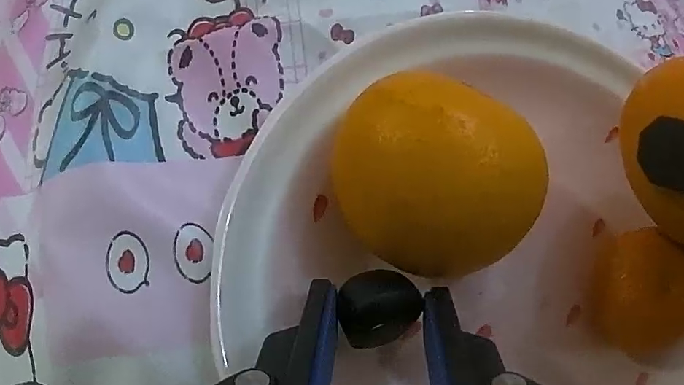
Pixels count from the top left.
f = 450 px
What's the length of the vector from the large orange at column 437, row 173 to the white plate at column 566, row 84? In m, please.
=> 0.088 metres
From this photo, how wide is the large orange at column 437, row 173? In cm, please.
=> 6.0 centimetres
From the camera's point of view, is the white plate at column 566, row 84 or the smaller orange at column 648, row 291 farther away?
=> the white plate
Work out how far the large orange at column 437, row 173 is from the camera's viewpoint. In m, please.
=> 0.109 metres
